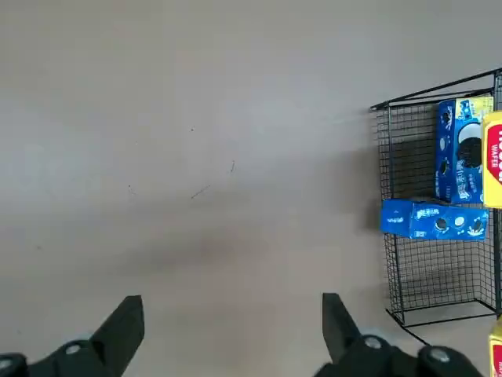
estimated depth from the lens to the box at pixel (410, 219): 450 millimeters.
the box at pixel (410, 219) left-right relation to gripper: Right.
